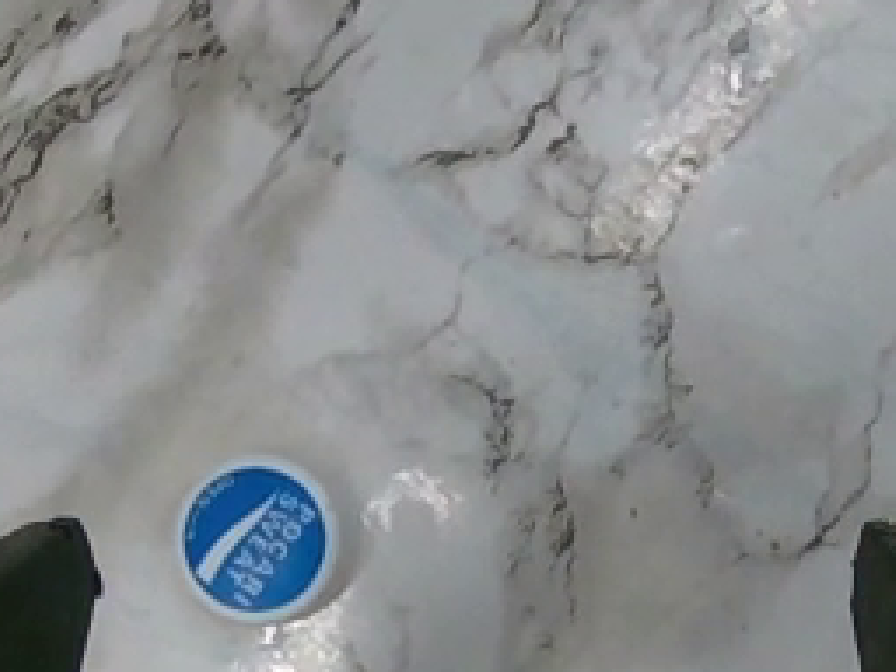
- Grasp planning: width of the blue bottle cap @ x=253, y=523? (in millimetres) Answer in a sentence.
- The width of the blue bottle cap @ x=253, y=523 is 26 millimetres.
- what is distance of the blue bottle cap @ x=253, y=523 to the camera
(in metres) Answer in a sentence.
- Seen from the camera, the blue bottle cap @ x=253, y=523 lies at a depth of 0.232 metres.
